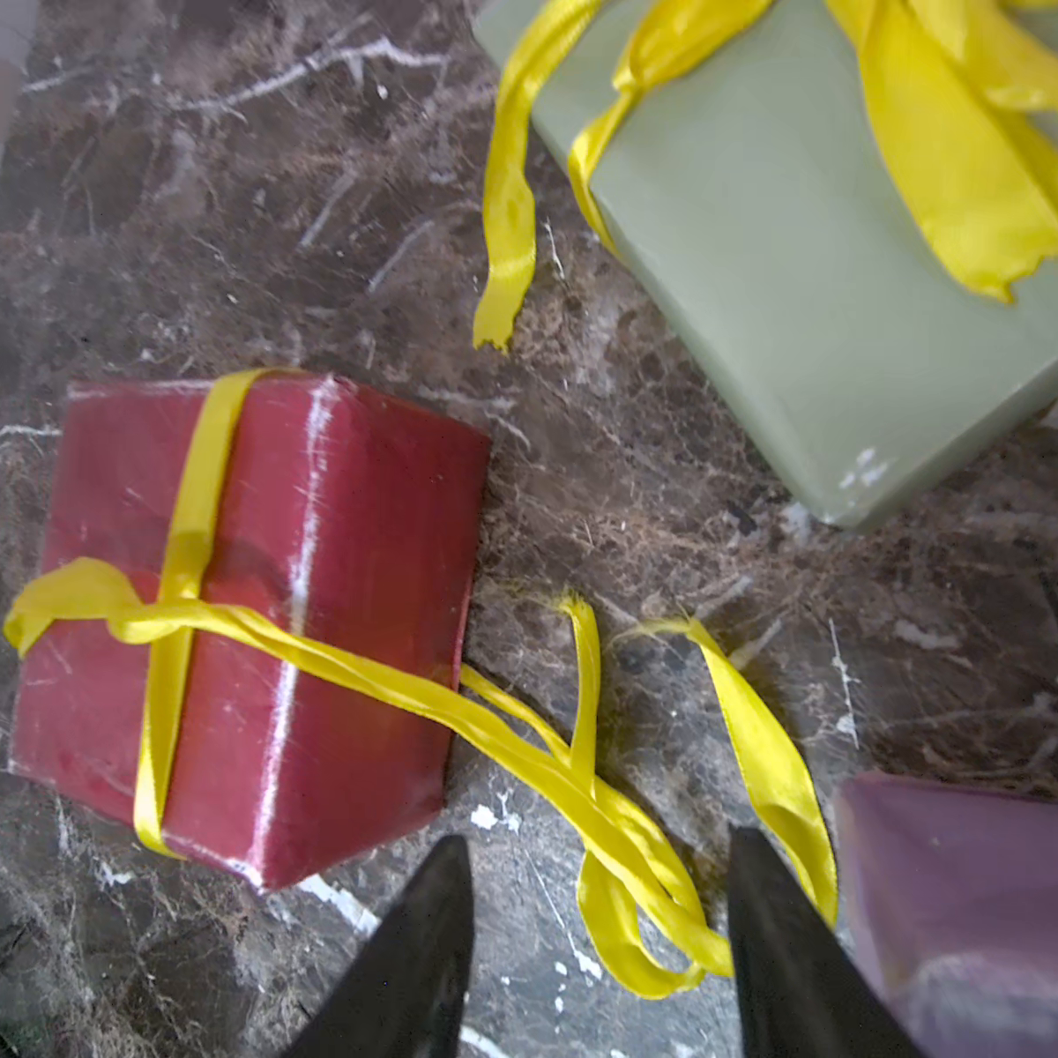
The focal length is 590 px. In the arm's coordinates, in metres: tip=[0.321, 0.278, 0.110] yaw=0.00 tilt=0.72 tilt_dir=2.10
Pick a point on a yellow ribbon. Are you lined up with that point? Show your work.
Yellow ribbon: at (634, 875)
Where the gripper would land if it went straight down: (728, 746)
Offset right in the picture ~ -0.022 m
Offset up in the picture ~ -0.030 m
Picture right, in the arm's axes = (cos(yaw), sin(yaw)) = (cos(0.00), sin(0.00)) = (1.000, 0.000)
Picture up, in the arm's axes = (-sin(yaw), cos(yaw)) = (0.000, 1.000)
Move = offset right * picture right + offset up * picture up = -0.022 * (1.000, 0.000) + (-0.030) * (0.000, 1.000) = (-0.022, -0.030) m
Goal = tip + move = (0.321, 0.278) + (-0.022, -0.030) = (0.299, 0.248) m
Length of the move = sqrt((-0.022)**2 + (-0.030)**2) = 0.037 m
Lined up (within 0.02 m)? 0.037 >= 0.02, so no
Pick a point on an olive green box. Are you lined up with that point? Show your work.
Olive green box: at (875, 372)
Where the gripper would land if it went straight down: (728, 746)
Offset right in the picture ~ 0.045 m
Offset up in the picture ~ 0.083 m
Picture right, in the arm's axes = (cos(yaw), sin(yaw)) = (cos(0.00), sin(0.00)) = (1.000, 0.000)
Picture up, in the arm's axes = (-sin(yaw), cos(yaw)) = (0.000, 1.000)
Move = offset right * picture right + offset up * picture up = 0.045 * (1.000, 0.000) + 0.083 * (0.000, 1.000) = (0.045, 0.083) m
Goal = tip + move = (0.321, 0.278) + (0.045, 0.083) = (0.366, 0.361) m
Length of the move = sqrt(0.045**2 + 0.083**2) = 0.094 m
Lined up (within 0.02 m)? 0.094 >= 0.02, so no
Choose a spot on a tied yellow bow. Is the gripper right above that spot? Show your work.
Tied yellow bow: at (1004, 207)
Where the gripper would land if it went straight down: (728, 746)
Offset right in the picture ~ 0.067 m
Offset up in the picture ~ 0.106 m
Picture right, in the arm's axes = (cos(yaw), sin(yaw)) = (cos(0.00), sin(0.00)) = (1.000, 0.000)
Picture up, in the arm's axes = (-sin(yaw), cos(yaw)) = (0.000, 1.000)
Move = offset right * picture right + offset up * picture up = 0.067 * (1.000, 0.000) + 0.106 * (0.000, 1.000) = (0.067, 0.106) m
Goal = tip + move = (0.321, 0.278) + (0.067, 0.106) = (0.388, 0.384) m
Length of the move = sqrt(0.067**2 + 0.106**2) = 0.125 m
Lined up (within 0.02 m)? 0.125 >= 0.02, so no
